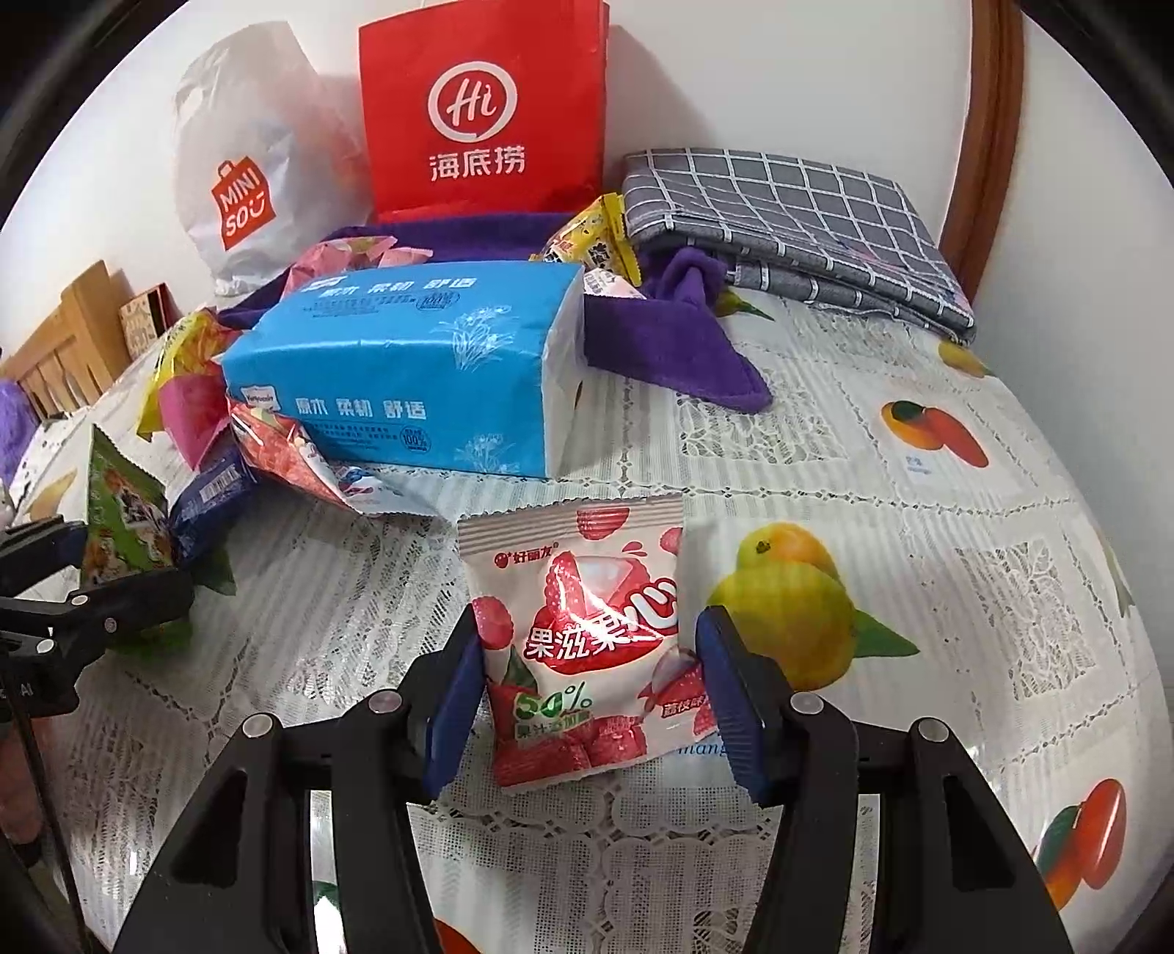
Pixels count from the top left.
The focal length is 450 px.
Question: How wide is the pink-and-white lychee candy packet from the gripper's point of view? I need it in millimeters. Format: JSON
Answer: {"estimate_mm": 46}

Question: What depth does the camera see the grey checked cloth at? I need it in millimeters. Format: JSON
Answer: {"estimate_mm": 316}

